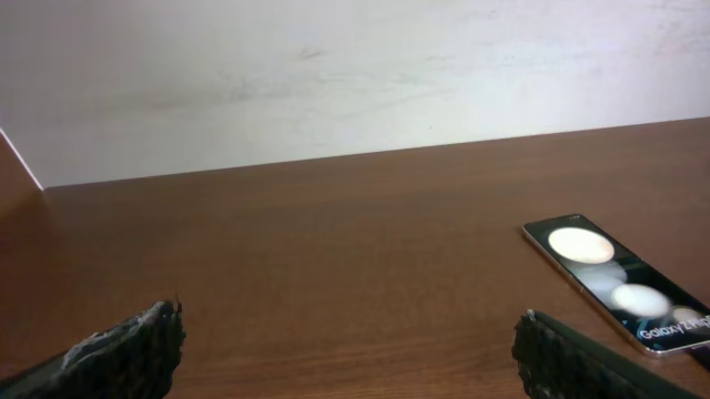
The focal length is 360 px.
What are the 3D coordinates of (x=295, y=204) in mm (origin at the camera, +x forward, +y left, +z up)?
(504, 84, -6)

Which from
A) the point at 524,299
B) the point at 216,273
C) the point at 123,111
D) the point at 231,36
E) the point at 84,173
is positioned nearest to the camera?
the point at 524,299

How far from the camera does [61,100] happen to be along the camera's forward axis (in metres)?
0.581

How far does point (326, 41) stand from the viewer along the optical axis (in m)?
0.544

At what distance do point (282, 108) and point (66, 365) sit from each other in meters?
0.564

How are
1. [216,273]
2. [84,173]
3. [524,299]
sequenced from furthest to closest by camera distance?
1. [84,173]
2. [216,273]
3. [524,299]

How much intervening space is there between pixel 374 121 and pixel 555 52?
299mm

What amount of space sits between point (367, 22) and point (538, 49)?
0.875 ft

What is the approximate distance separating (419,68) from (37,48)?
0.586 m

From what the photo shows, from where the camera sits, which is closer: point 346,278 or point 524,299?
point 524,299

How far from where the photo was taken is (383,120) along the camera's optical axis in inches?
23.78

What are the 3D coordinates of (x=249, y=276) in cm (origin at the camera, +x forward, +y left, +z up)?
(38.3, 11.4, -8.1)

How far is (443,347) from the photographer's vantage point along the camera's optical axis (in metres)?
0.283

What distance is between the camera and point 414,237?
40.9cm

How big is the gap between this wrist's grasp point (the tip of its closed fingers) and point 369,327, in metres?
0.226

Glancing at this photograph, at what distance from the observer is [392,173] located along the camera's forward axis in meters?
0.553

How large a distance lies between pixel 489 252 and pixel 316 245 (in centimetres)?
18.9

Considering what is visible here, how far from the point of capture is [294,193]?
1.752 feet

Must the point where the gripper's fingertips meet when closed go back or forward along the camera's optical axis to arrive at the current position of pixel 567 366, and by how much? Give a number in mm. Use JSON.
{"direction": "back", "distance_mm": 18}

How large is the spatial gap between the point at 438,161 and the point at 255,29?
0.344 m

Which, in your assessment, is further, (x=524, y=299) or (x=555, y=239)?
(x=555, y=239)

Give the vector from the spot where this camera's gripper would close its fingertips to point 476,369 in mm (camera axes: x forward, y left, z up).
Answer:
(169, -90, -92)

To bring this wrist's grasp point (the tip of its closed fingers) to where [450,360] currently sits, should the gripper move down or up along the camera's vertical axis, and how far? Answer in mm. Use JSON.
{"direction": "down", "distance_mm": 89}

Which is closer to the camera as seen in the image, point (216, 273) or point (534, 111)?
point (216, 273)

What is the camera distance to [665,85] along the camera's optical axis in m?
0.581

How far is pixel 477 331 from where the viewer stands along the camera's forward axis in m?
0.292

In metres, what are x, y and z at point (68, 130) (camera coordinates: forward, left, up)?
(0.605, 0.488, 0.119)
